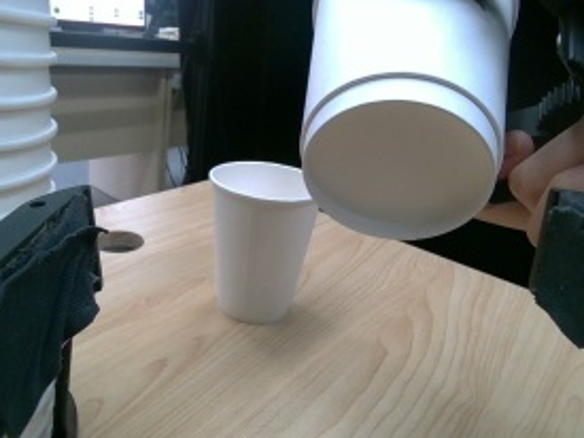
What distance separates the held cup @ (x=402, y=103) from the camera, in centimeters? Maybe 12.4 centimeters.
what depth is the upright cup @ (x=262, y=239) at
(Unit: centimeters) Roughly 32.6 centimeters.
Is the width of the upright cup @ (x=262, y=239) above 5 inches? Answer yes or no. no
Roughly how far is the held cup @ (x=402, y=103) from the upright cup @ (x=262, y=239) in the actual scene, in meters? 0.213 meters or so.
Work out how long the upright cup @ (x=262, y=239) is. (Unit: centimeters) It's about 12.9 centimeters long.
